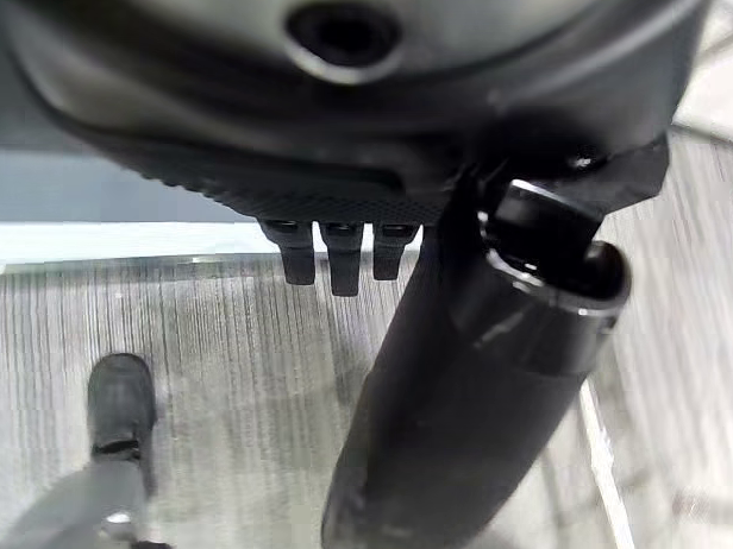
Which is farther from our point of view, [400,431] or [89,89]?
[400,431]

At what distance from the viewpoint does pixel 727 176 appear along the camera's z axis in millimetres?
960

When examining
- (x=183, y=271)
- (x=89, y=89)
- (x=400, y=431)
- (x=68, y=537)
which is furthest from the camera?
(x=183, y=271)

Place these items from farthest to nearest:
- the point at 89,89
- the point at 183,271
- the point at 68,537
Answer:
the point at 183,271 → the point at 68,537 → the point at 89,89

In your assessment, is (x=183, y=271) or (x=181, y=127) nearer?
(x=181, y=127)

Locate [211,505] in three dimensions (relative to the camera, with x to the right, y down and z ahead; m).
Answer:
(-0.205, 0.306, 0.472)

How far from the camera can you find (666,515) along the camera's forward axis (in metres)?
0.665

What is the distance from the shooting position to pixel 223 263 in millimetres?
527

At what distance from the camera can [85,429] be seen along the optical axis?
0.451m

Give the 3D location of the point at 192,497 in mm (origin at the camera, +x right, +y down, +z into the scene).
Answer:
(-227, 292, 468)

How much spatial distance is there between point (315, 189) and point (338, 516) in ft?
0.298

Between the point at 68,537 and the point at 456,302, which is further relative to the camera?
the point at 68,537

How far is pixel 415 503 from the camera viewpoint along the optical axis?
0.079m

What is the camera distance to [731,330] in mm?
841

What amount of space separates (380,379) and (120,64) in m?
0.069

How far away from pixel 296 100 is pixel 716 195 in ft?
4.275

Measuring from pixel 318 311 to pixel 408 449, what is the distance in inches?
19.14

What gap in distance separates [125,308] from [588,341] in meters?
0.554

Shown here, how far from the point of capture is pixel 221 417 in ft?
1.620

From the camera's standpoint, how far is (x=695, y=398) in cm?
75.4

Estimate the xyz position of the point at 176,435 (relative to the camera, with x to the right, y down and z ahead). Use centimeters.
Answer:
(-24.9, 21.3, 47.6)

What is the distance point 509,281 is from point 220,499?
1.845 ft

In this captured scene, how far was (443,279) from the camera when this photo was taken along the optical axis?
0.063m
